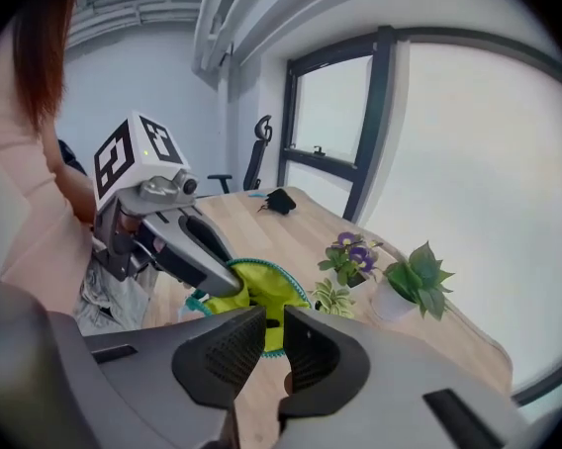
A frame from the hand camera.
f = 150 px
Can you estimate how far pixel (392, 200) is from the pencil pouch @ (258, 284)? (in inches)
37.1 in
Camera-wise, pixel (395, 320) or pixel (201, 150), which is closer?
pixel (395, 320)
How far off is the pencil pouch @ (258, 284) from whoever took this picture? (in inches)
5.1 in
